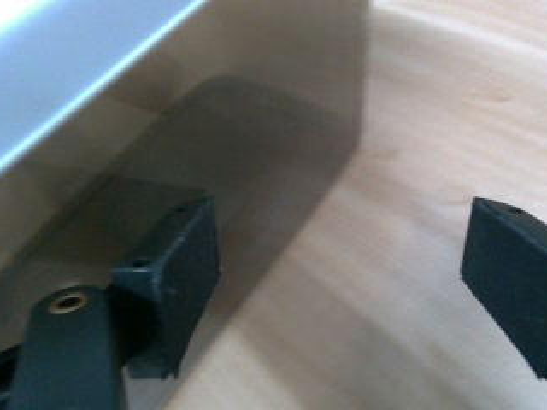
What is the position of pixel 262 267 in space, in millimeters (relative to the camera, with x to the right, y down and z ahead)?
(-5, 28, 166)

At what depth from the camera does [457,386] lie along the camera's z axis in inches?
4.83

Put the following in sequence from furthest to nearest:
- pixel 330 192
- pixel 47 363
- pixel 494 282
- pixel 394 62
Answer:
pixel 394 62, pixel 330 192, pixel 494 282, pixel 47 363

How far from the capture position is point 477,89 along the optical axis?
189 millimetres

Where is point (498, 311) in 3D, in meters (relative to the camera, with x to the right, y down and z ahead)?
(0.053, 0.025, 0.083)

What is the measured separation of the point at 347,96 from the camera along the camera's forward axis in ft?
0.685

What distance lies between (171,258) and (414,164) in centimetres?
13.7

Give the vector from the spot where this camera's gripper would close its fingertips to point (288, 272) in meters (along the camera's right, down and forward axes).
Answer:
(-0.012, 0.023, 0.050)

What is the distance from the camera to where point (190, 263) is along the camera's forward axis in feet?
0.272

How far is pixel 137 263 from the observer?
71 millimetres

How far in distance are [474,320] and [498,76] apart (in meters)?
0.136

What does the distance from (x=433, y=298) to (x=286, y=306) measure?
0.059 m

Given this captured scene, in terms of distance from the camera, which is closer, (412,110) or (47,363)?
(47,363)

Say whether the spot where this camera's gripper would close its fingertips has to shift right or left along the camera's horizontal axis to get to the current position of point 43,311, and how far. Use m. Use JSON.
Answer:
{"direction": "left", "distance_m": 0.057}

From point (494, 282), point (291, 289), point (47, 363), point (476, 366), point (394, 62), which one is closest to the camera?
point (47, 363)

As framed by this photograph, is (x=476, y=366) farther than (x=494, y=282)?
Yes

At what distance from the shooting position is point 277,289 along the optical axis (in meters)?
0.158

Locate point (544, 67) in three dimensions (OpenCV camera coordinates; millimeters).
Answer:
(145, -74, 186)

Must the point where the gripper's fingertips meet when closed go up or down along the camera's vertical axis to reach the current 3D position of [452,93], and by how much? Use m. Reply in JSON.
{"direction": "up", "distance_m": 0.067}

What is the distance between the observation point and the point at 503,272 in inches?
3.20

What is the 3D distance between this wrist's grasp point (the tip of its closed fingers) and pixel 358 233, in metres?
0.056

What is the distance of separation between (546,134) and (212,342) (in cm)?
17.8

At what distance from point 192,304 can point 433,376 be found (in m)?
0.094

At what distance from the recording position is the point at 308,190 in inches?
7.15

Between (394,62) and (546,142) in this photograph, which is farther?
(394,62)

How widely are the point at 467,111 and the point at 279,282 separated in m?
0.129

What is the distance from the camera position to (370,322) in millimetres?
142
